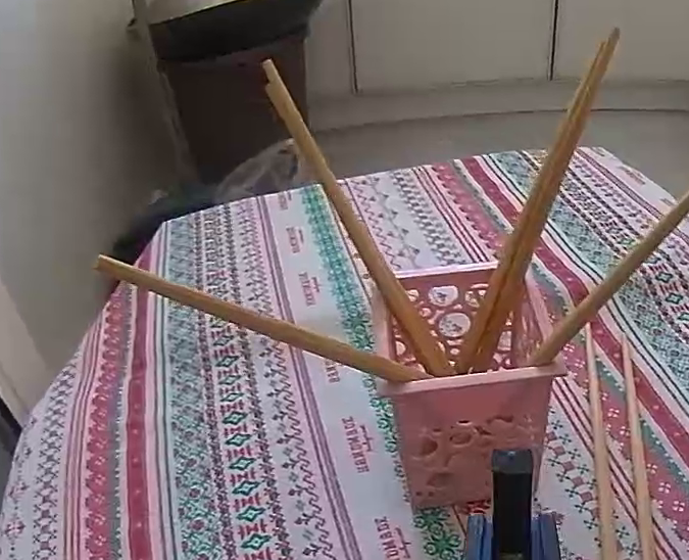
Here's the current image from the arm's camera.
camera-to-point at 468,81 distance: 124 centimetres
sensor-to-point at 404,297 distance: 29 centimetres
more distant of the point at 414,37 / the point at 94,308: the point at 414,37
